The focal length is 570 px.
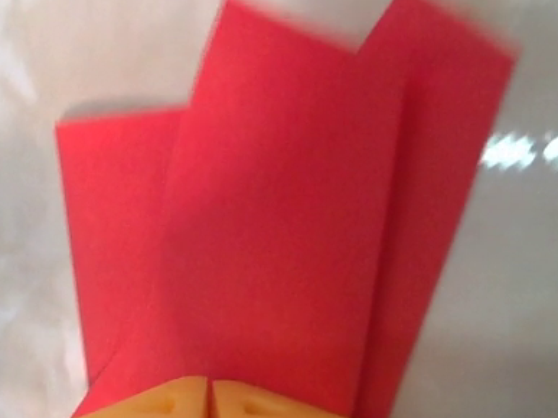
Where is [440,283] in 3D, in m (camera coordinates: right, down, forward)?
(0.020, 0.009, 0.074)

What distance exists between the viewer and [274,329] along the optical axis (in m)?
0.086

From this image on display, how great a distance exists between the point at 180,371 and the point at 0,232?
0.182 ft

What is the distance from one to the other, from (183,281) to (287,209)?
24 millimetres

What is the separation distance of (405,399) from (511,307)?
0.064ft

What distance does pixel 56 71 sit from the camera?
0.337 feet

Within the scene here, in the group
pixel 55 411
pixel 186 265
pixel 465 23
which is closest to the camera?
pixel 465 23

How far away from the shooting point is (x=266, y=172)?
0.082m

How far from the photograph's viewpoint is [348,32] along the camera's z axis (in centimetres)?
7.4

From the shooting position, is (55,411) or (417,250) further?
(55,411)

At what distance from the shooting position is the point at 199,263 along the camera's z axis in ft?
0.299

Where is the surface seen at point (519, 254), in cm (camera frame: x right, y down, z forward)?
(2.7, 0.5, 6.9)

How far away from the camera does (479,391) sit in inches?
2.92

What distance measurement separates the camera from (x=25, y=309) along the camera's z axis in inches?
4.75

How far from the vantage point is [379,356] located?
79mm

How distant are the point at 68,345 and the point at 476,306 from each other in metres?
0.081

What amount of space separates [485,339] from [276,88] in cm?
4.2

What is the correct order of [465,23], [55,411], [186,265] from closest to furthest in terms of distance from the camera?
[465,23], [186,265], [55,411]

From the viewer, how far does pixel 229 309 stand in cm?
9.0

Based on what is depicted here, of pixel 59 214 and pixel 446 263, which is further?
pixel 59 214

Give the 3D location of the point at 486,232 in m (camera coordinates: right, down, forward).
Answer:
(0.024, 0.003, 0.070)

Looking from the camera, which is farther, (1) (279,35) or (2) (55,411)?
(2) (55,411)

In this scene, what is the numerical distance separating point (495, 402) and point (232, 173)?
46mm
